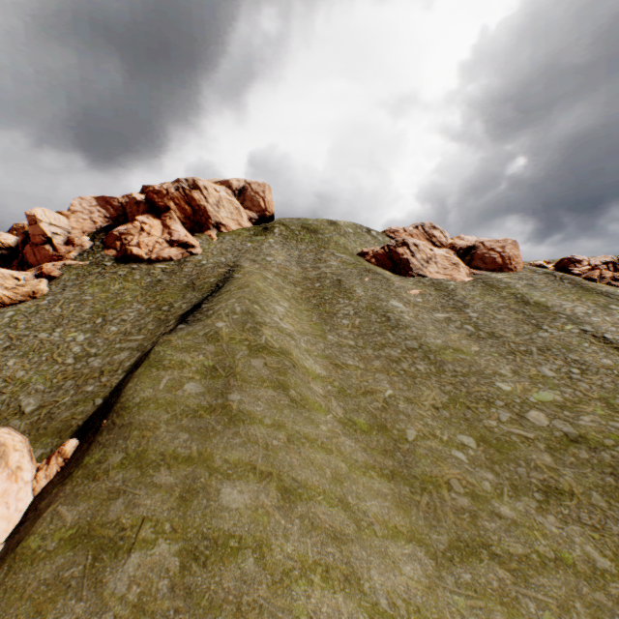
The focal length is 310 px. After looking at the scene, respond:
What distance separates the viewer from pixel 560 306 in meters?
34.7

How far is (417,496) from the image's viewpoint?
614 inches

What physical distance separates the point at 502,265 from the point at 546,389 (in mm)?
29638

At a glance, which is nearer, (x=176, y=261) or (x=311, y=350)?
(x=311, y=350)

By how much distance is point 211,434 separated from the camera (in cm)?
1542

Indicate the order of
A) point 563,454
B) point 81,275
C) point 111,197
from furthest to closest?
point 111,197 → point 81,275 → point 563,454

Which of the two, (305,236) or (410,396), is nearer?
(410,396)

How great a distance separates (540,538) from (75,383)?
32691 millimetres

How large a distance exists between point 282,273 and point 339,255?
14001mm

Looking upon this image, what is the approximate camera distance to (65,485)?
13797 millimetres

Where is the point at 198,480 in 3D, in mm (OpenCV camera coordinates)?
(-4668, 7196, 13047)

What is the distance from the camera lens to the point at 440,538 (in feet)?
45.2

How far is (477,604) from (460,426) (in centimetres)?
1015

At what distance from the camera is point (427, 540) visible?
13641 millimetres

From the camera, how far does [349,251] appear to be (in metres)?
56.4

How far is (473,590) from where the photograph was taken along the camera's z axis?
12.0m

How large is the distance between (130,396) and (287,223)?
53.5m

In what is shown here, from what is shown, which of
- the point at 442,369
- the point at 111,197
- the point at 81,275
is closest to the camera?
the point at 442,369

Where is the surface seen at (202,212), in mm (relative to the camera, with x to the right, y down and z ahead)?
(-19791, -18000, 57312)

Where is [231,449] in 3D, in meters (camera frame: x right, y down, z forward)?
(-3.71, 6.66, 14.76)

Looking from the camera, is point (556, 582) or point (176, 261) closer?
point (556, 582)

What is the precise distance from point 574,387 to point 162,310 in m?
39.4

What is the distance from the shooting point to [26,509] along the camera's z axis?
556 inches
